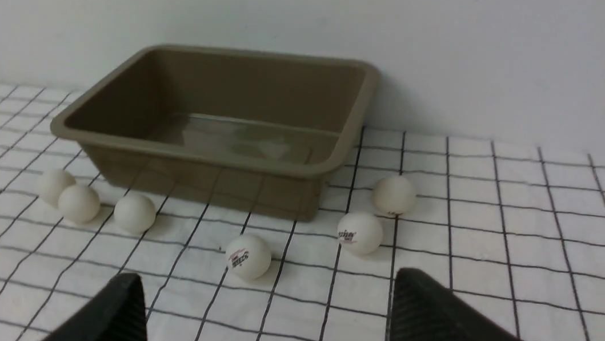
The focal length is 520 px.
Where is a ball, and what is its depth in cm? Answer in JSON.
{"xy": [248, 254], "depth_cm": 43.2}
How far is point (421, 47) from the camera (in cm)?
56.1
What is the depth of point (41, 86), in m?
0.79
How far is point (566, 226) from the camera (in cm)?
47.9
